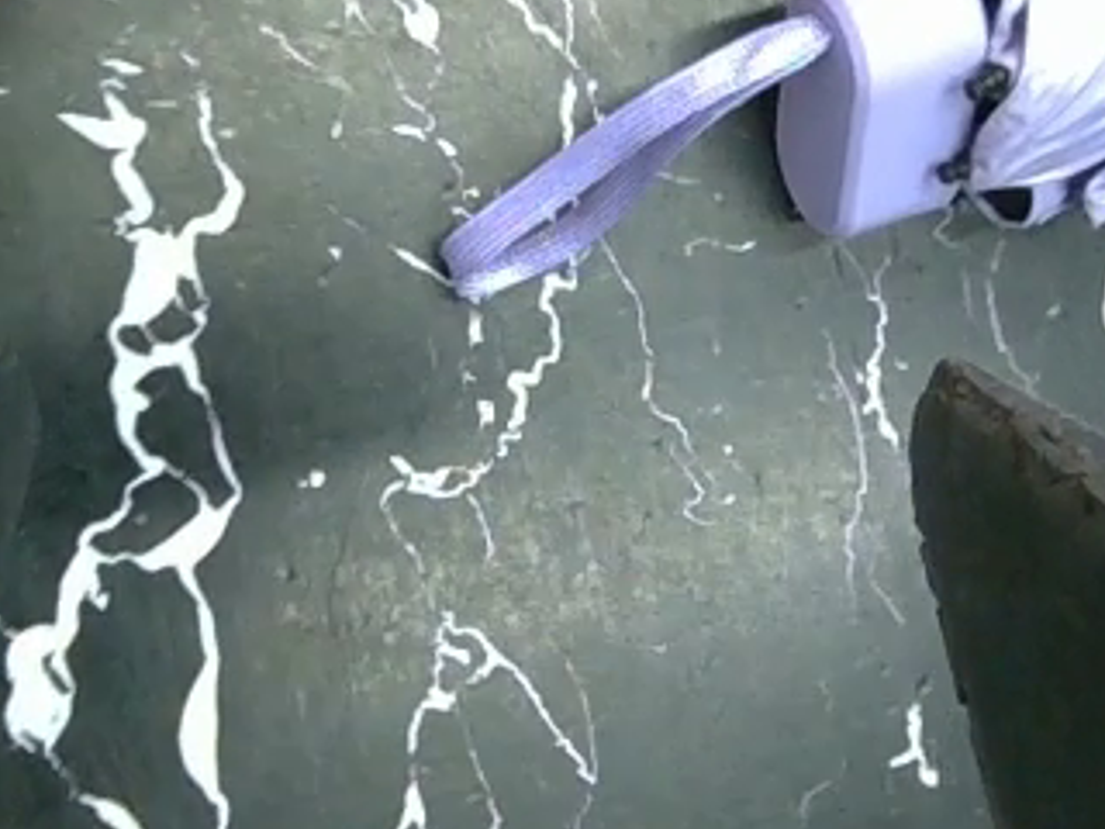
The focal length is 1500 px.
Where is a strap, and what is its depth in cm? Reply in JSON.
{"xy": [564, 205], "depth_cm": 24.9}
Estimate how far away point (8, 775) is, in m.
0.25
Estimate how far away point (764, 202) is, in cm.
27.6
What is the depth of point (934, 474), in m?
0.14
